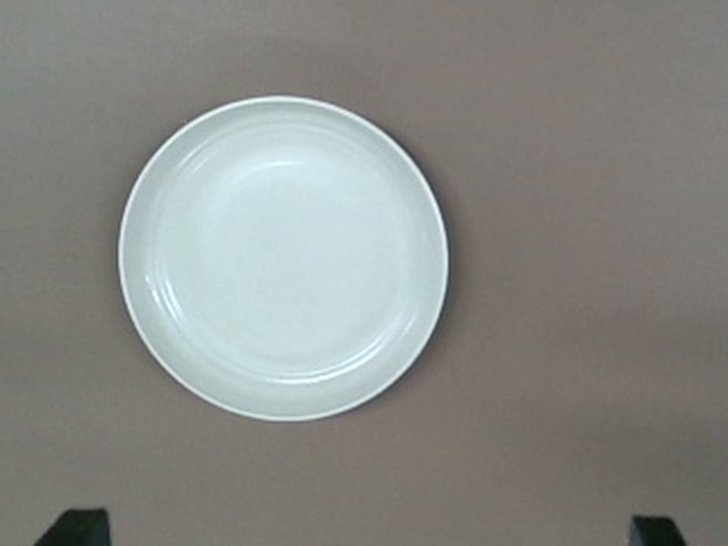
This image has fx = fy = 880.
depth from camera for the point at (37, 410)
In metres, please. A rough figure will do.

Maybe 0.60 metres.

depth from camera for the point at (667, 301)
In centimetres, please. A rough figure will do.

That's 55 centimetres.

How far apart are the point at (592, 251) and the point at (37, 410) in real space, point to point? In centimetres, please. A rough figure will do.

My estimate is 37 centimetres.

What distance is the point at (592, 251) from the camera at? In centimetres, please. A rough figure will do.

Approximately 54 centimetres.

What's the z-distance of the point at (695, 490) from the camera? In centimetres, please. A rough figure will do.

That's 57 centimetres.

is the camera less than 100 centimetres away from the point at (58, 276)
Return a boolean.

true

